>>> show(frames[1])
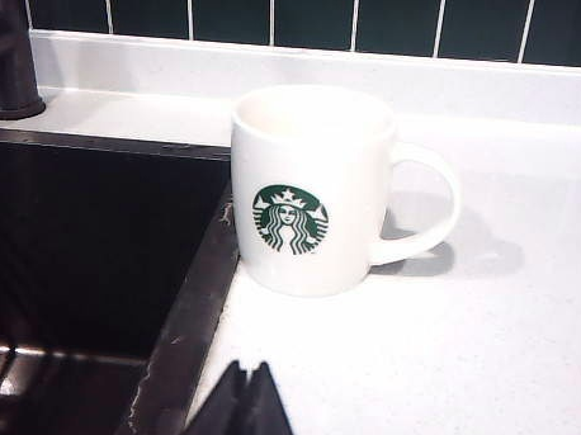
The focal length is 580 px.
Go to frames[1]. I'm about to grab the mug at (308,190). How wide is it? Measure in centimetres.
11.6 cm
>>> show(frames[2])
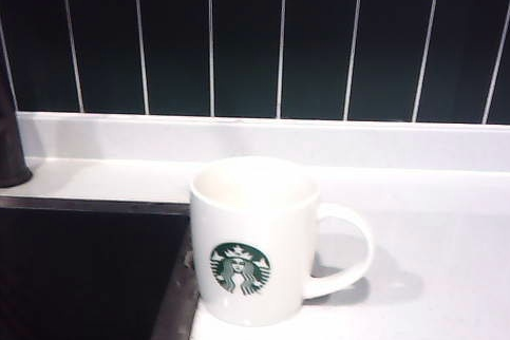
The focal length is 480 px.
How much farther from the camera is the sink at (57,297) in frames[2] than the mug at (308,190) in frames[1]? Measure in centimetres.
22.2 cm
